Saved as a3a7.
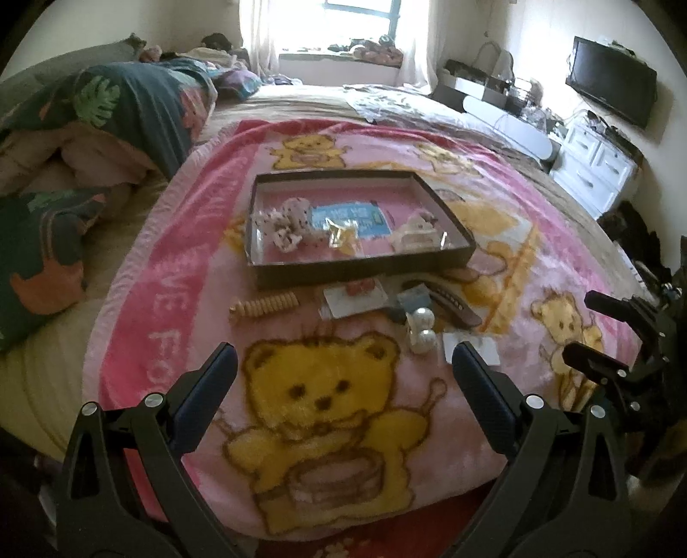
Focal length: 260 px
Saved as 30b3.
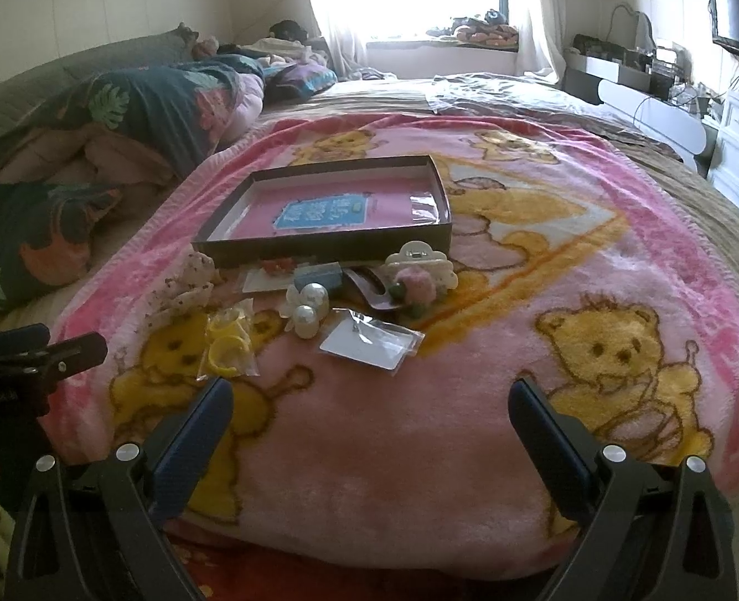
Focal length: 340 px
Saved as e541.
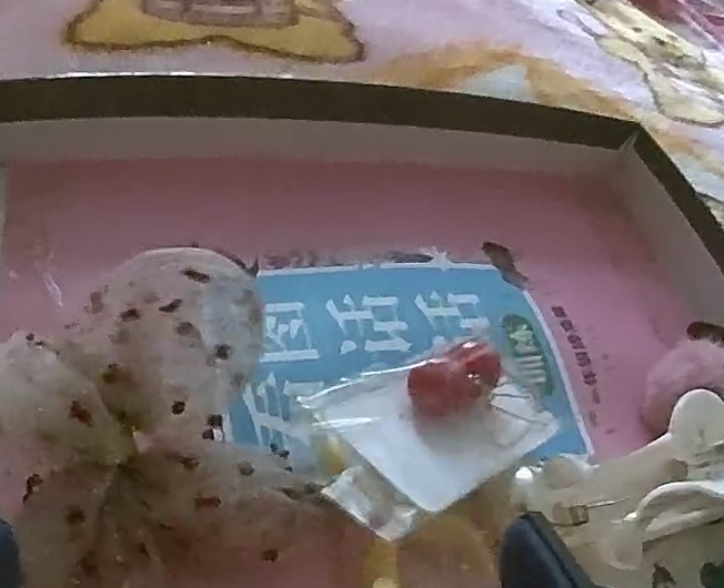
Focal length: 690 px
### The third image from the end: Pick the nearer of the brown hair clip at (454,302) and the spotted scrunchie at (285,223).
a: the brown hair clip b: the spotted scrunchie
a

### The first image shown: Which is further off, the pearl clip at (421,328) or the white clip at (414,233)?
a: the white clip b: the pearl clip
a

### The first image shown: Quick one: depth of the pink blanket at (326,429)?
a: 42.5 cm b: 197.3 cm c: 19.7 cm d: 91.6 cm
c

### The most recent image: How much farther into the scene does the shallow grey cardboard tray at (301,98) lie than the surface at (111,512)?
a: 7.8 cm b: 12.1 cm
b

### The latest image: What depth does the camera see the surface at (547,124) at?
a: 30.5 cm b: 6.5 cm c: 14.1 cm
a

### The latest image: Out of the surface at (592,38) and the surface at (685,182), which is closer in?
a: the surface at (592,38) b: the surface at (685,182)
b

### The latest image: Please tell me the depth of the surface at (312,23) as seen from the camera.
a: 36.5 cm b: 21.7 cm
a

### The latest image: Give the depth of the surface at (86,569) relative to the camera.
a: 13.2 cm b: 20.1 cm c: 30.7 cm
a

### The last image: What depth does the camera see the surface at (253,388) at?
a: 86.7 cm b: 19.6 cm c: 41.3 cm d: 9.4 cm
b

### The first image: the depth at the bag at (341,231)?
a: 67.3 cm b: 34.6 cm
b

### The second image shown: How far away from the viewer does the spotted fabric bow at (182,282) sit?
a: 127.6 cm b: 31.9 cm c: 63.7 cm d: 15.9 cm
b

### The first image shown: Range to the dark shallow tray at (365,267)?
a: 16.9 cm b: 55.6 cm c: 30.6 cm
c

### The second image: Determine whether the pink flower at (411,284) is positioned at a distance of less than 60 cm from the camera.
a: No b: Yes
b

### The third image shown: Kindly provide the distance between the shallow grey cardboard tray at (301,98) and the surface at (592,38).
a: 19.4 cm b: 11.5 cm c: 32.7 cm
c

